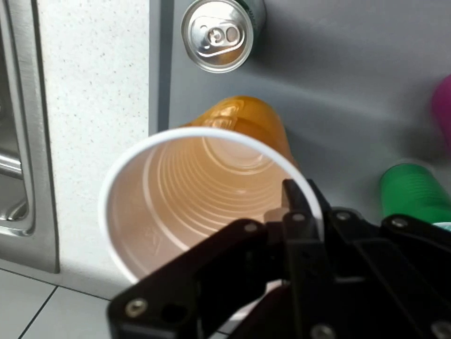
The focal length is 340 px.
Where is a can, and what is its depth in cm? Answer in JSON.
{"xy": [223, 22], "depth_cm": 24.2}
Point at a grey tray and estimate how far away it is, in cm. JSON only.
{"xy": [350, 61], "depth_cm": 34.3}
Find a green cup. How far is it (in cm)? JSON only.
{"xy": [415, 197], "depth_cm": 33.4}
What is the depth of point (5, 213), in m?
0.578
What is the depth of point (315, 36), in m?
0.335
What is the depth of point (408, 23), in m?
0.317
